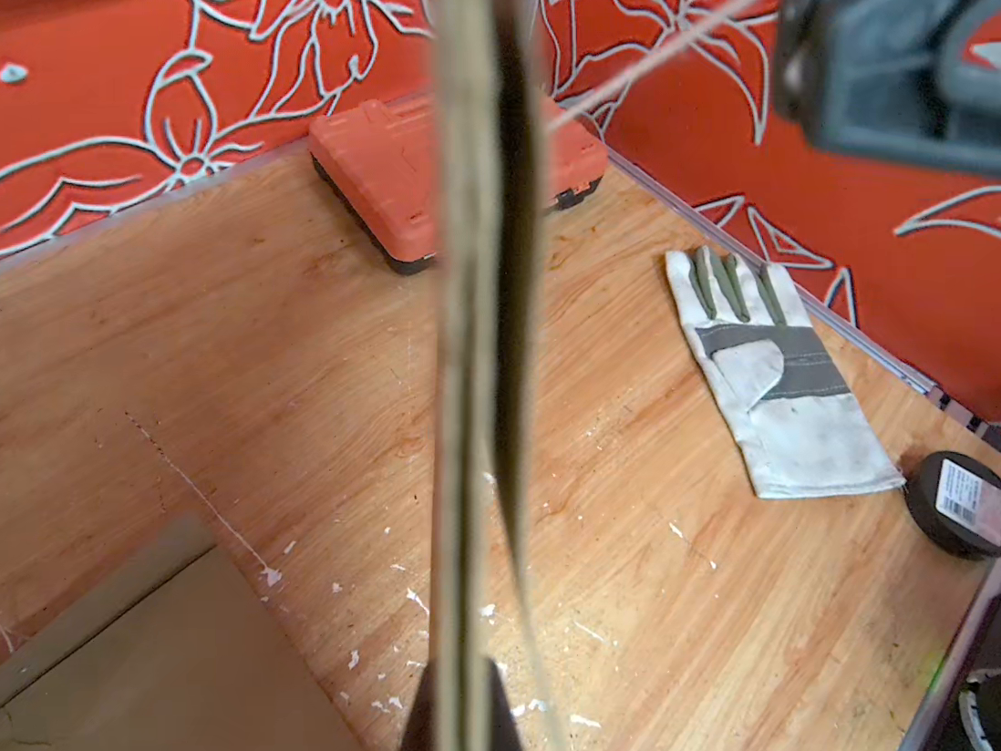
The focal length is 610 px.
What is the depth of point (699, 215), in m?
0.774
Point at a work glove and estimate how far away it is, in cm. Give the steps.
Location: (787, 402)
Opposite edges: (697, 251), (834, 495)
Size in pixels = √((834 - 697)² + (495 - 251)²) = 280 px
True size ≈ 25.2 cm
Distance from the camera = focal length · true size / size in pixels = 610 · 25.2 / 280 = 54.9 cm
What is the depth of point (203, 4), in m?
0.551
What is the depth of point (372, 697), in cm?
38.2
